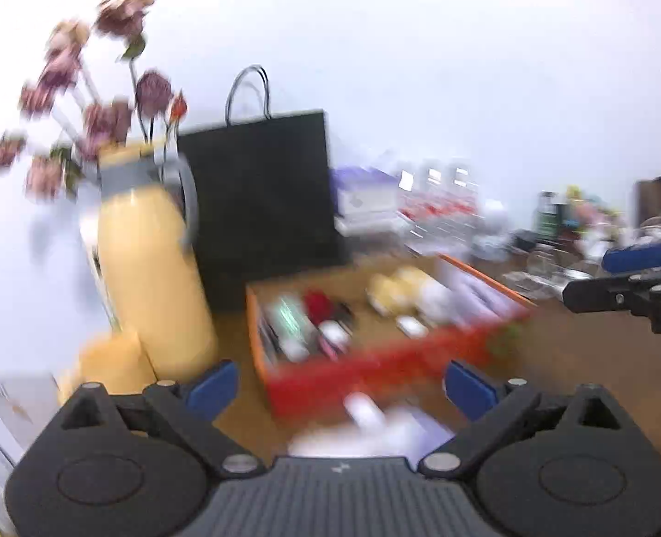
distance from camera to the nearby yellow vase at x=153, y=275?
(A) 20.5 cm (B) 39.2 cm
(B)
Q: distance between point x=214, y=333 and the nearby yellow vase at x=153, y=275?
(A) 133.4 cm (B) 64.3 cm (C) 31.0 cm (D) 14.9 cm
(D)
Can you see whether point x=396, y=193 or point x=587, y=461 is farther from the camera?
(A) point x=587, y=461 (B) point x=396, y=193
(B)
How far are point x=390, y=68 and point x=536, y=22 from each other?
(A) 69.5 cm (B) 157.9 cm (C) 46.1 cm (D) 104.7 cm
(C)
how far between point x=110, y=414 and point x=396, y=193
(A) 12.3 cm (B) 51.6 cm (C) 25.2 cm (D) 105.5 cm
(B)
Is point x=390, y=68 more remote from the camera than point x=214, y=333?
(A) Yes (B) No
(A)
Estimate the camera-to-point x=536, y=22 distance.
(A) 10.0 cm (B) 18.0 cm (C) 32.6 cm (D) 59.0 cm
(D)
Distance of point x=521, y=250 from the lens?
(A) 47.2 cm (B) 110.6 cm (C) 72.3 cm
(C)
